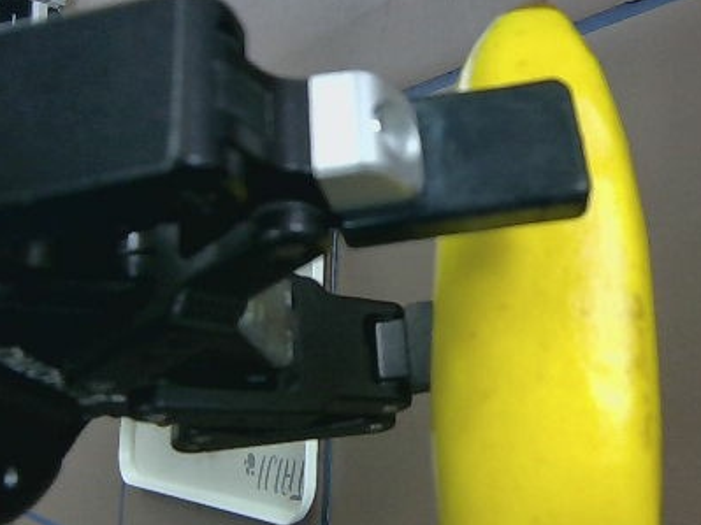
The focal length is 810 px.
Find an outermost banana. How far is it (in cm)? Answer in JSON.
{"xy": [545, 329], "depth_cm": 14.6}
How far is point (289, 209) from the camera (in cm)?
12.9
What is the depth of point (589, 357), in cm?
14.4
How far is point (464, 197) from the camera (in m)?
0.13
